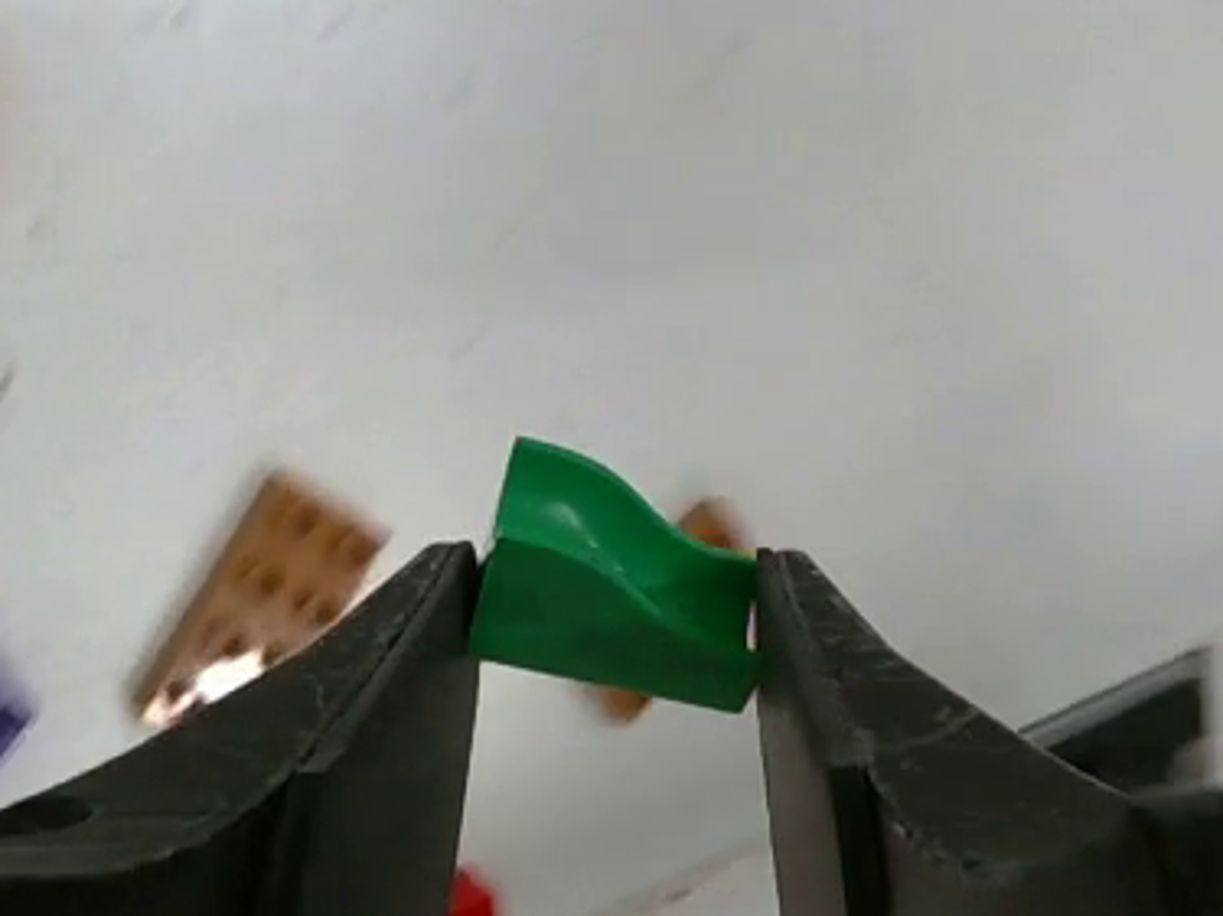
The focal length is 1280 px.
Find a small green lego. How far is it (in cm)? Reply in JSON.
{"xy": [598, 594], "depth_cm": 13.5}
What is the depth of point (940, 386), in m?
0.440
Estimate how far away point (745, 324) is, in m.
0.385
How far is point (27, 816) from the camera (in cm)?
7.3
